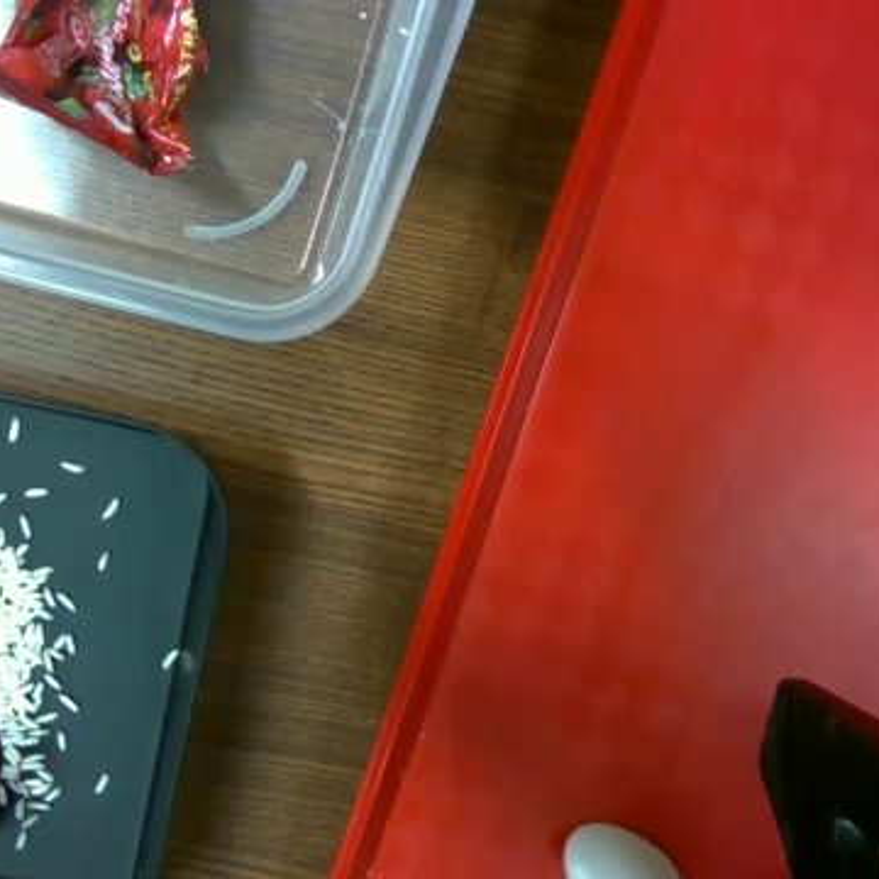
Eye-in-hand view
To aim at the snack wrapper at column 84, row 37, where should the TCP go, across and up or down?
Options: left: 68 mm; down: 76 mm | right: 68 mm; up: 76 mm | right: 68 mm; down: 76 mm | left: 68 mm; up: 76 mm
left: 68 mm; up: 76 mm
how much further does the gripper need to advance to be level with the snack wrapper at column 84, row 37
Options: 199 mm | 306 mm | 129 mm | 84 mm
129 mm
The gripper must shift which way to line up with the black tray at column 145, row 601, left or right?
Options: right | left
left
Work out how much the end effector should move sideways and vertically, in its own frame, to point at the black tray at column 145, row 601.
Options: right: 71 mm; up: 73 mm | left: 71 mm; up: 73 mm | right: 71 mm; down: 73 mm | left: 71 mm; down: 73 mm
left: 71 mm; down: 73 mm
